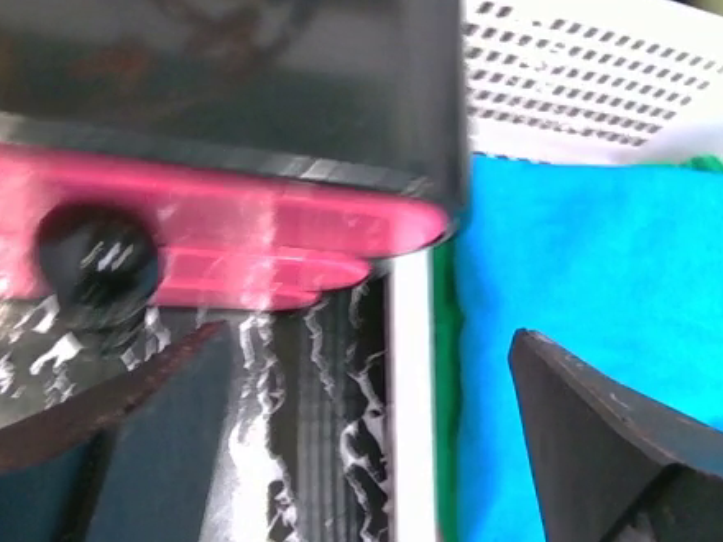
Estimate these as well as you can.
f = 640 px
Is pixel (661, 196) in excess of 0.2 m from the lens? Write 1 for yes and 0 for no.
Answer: 1
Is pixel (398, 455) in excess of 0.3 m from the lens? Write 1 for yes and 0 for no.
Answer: 0
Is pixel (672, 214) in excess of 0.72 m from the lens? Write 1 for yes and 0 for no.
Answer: 0
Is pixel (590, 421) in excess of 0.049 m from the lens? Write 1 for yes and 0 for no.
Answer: 1
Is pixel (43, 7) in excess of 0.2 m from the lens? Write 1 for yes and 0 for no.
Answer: 0
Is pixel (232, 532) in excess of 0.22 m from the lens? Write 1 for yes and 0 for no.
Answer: 1
